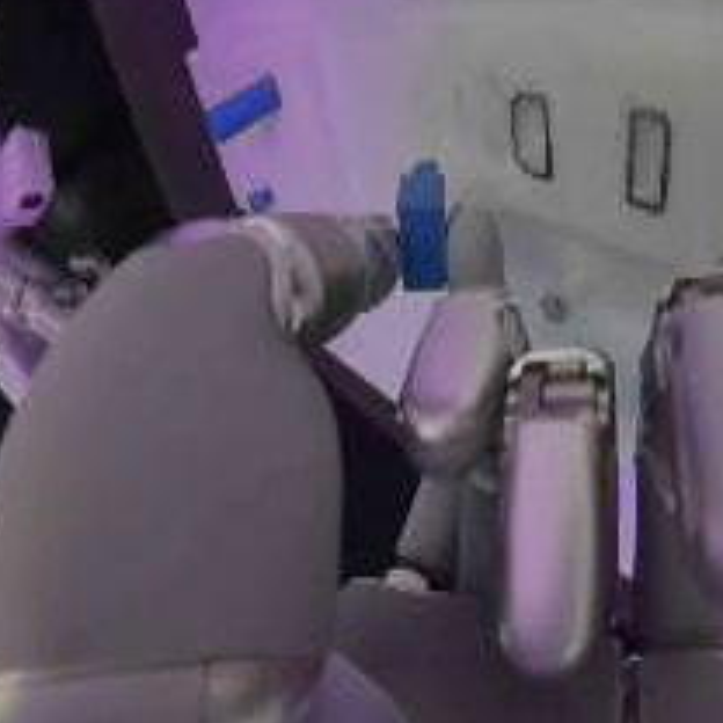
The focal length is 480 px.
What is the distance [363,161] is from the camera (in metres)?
0.21

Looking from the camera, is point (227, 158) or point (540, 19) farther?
point (227, 158)

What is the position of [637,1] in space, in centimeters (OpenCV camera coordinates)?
(6.9, -7.1, 9.1)

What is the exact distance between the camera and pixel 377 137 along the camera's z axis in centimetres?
19.7

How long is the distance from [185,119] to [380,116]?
0.935 feet

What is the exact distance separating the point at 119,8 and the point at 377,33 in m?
0.38

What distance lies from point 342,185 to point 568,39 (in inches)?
5.81

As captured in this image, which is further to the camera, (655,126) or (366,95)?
(366,95)

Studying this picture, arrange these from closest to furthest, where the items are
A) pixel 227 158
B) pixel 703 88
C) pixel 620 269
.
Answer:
1. pixel 703 88
2. pixel 620 269
3. pixel 227 158

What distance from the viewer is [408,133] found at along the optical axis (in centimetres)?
18.0

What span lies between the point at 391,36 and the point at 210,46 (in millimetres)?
169

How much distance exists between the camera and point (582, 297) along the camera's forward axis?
164 millimetres

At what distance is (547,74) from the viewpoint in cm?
11.8

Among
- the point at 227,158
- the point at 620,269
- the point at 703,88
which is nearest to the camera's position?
the point at 703,88

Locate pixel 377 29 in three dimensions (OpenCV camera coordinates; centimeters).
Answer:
(0.6, -10.2, 16.3)

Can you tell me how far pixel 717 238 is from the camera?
0.10 m

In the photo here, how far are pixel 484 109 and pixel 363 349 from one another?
0.22 metres

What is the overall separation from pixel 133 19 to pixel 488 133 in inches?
15.50

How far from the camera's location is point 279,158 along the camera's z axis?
270 mm

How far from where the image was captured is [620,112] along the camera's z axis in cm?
10.6

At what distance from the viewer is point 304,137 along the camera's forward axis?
0.24 metres

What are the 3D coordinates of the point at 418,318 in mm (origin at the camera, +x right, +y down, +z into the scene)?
(33, -20, 266)
